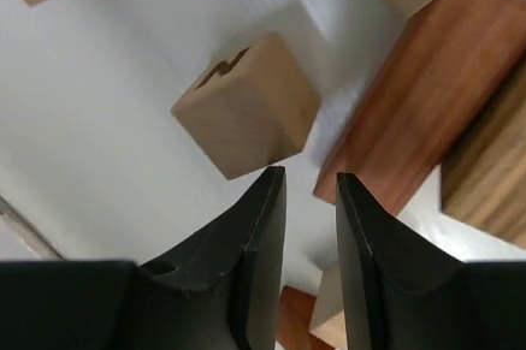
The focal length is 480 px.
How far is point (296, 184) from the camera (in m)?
0.184
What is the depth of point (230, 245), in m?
0.086
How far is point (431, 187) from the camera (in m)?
0.171
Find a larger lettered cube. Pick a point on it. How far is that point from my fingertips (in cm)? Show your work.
Where the fingertips would meet: pixel (306, 181), depth ≈ 14.9 cm
Larger lettered cube: pixel (249, 110), depth ≈ 13.0 cm
Forward = object depth - fingertip depth = 13.0 - 14.9 = -1.9 cm
Right of the fingertips ≈ -1.5 cm
Down from the fingertips ≈ -2.2 cm
Total distance = sqrt(forward^2 + right^2 + down^2) = sqrt((-1.9)^2 + (-1.5)^2 + (-2.2)^2) = 3.3 cm
